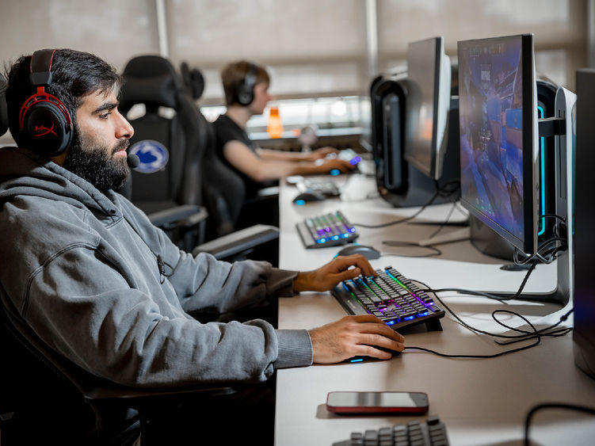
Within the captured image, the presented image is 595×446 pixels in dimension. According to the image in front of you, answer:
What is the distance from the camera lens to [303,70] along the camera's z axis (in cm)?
445

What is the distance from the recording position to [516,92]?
1.17 metres

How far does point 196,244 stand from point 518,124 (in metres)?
1.79

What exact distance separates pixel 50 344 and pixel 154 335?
18 cm

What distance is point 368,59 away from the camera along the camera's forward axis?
445 cm

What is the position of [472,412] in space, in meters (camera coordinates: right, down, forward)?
(0.24, 0.26, 0.94)

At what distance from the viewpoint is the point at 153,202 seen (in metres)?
2.98

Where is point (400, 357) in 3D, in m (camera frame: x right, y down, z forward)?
(0.17, 0.22, 1.14)

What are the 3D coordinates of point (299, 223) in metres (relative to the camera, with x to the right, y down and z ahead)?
(0.01, 0.00, 2.24)

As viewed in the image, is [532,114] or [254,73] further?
[254,73]

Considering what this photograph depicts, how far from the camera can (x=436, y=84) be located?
1.92 m

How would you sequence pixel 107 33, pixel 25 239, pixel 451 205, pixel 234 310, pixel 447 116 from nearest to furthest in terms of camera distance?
pixel 25 239, pixel 234 310, pixel 447 116, pixel 451 205, pixel 107 33

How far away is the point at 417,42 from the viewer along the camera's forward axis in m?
2.17

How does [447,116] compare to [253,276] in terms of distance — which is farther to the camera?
[447,116]

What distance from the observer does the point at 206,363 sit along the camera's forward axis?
1.07 m

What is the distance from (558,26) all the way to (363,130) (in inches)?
52.6

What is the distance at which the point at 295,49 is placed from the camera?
443cm

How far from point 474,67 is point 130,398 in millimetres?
956

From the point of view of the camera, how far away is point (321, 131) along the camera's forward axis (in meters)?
4.46

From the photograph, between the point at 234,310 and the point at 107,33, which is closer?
the point at 234,310

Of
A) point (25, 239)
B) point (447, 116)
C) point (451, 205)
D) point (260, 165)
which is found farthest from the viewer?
point (260, 165)

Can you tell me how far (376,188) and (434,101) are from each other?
0.88 metres

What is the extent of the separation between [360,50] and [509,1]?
3.10 ft
